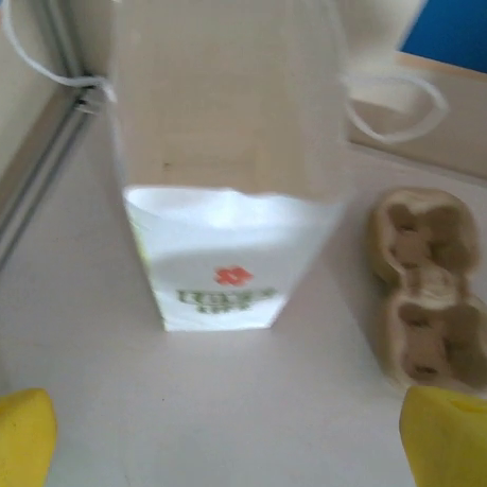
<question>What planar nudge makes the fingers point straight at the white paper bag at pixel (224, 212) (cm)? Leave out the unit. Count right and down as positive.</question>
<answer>(0.0, -0.3)</answer>
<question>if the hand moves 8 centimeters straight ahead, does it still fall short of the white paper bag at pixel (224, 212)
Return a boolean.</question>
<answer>True</answer>
